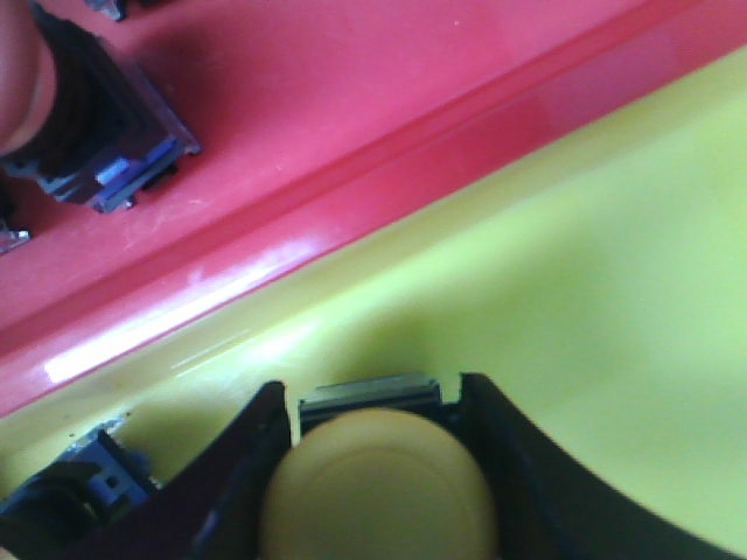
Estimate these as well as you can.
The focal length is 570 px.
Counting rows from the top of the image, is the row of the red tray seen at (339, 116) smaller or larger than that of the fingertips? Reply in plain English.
The row number is smaller for the red tray seen at (339, 116).
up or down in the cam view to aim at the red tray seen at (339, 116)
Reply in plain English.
Head up to aim at the red tray seen at (339, 116).
